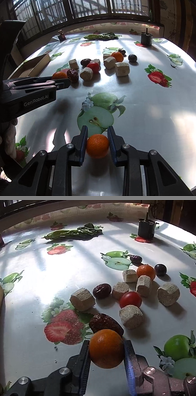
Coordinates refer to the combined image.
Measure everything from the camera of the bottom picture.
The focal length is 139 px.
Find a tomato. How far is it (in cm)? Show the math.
Position in the image: (130, 299)
Opposite edges: (119, 300), (141, 298)
Size in pixels = √((141 - 119)² + (300 - 298)²) = 22 px
True size ≈ 3.2 cm
Depth = focal length × true size / size in pixels = 139 × 3.2 / 22 = 20.2 cm
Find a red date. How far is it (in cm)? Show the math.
Position in the image: (106, 324)
Opposite edges: (89, 322), (120, 326)
Size in pixels = √((120 - 89)² + (326 - 322)²) = 31 px
True size ≈ 3.9 cm
Depth = focal length × true size / size in pixels = 139 × 3.9 / 31 = 17.5 cm
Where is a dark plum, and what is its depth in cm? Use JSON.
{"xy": [160, 269], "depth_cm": 25.5}
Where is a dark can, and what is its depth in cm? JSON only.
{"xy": [146, 228], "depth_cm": 38.2}
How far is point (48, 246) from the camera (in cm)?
36.9
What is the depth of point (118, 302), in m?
0.22
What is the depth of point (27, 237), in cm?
46.0
